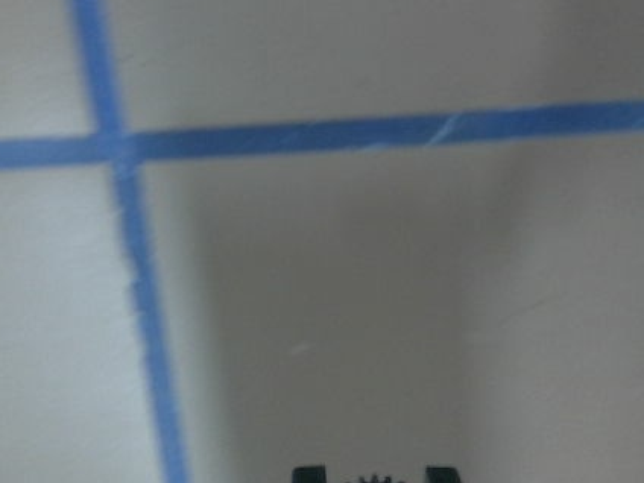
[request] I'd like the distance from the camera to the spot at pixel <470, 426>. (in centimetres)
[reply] 27.3 centimetres
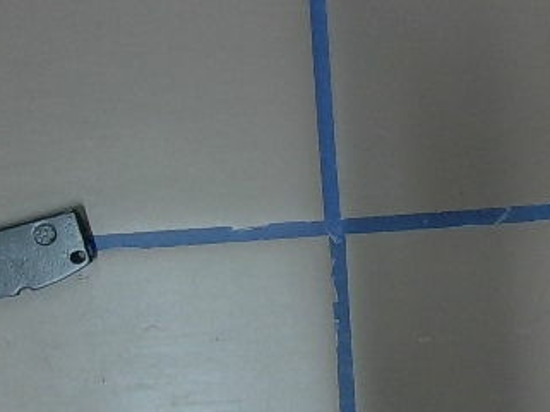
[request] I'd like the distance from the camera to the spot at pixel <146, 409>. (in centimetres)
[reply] 49.8 centimetres
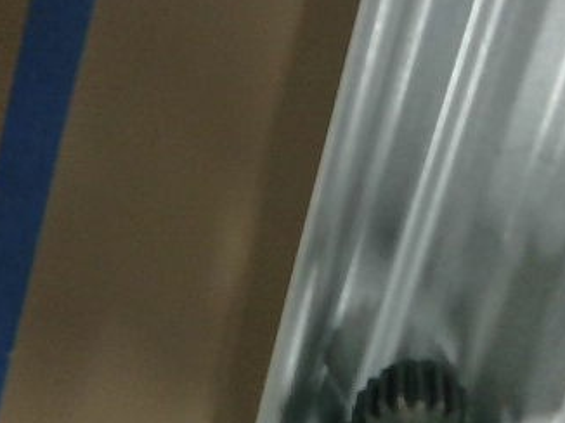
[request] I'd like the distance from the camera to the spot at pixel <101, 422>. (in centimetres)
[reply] 15.8 centimetres
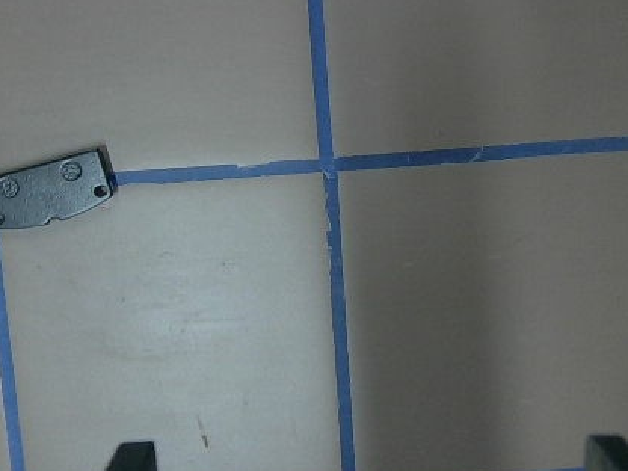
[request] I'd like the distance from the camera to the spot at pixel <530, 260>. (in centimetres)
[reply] 49.4 centimetres
